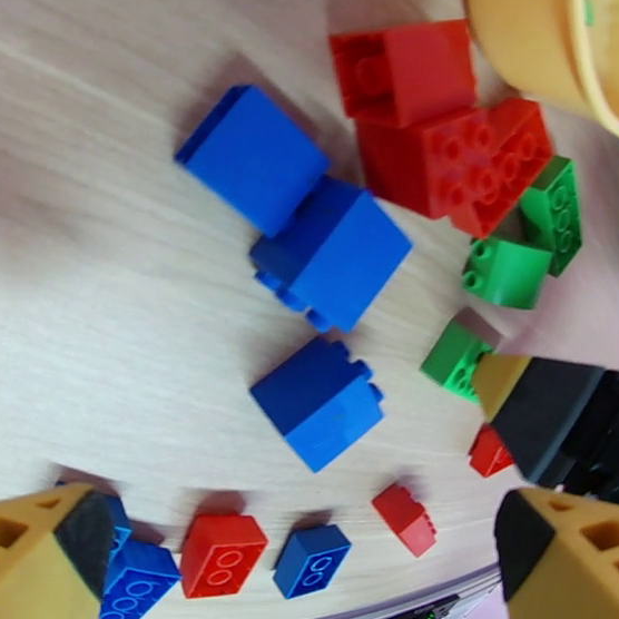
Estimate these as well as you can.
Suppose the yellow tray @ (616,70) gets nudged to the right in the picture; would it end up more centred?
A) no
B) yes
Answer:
A
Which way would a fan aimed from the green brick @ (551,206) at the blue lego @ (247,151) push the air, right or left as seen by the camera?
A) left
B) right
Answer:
A
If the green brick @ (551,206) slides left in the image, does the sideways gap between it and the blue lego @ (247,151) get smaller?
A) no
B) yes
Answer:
B
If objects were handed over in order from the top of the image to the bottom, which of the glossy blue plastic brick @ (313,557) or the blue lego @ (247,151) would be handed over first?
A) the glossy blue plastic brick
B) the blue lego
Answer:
B
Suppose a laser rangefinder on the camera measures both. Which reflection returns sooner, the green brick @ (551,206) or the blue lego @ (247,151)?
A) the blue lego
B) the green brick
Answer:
A
